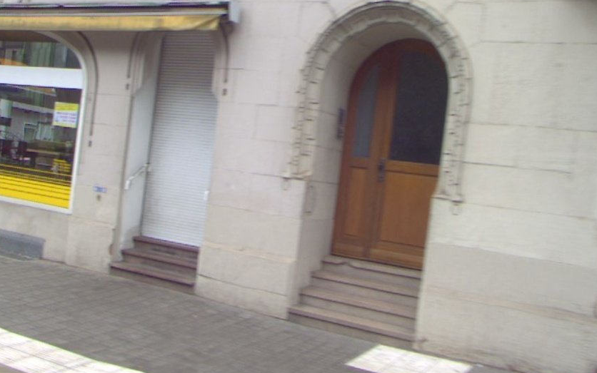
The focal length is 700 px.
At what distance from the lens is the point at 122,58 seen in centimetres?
861

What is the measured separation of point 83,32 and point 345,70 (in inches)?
129

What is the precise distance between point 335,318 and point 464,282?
4.43 ft

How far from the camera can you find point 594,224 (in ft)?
20.7

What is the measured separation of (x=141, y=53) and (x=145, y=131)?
38.2 inches

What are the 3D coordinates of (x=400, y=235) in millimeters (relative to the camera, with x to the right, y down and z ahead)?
(1130, 533, 7970)

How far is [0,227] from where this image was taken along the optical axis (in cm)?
943

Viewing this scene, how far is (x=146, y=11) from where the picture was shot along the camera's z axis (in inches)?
317

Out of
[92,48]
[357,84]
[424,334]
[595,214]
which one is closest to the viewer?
[595,214]

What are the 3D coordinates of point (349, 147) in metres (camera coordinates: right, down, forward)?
(0.58, -0.43, 8.26)

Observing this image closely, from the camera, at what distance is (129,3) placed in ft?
28.2

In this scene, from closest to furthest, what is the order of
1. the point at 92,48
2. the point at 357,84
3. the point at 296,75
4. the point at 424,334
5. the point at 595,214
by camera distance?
the point at 595,214, the point at 424,334, the point at 296,75, the point at 357,84, the point at 92,48

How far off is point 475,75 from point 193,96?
3.65m

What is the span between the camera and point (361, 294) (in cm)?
762

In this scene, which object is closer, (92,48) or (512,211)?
(512,211)

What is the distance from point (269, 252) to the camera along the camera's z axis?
7.63 meters

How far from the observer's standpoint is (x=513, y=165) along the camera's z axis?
6.59 m

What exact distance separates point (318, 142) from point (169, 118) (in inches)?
92.3

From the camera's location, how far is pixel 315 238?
780cm

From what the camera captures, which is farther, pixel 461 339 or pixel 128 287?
pixel 128 287

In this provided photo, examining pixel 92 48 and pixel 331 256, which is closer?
pixel 331 256

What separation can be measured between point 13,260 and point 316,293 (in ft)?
13.3

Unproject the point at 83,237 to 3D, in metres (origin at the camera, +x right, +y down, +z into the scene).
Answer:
(-2.73, 0.61, 8.71)
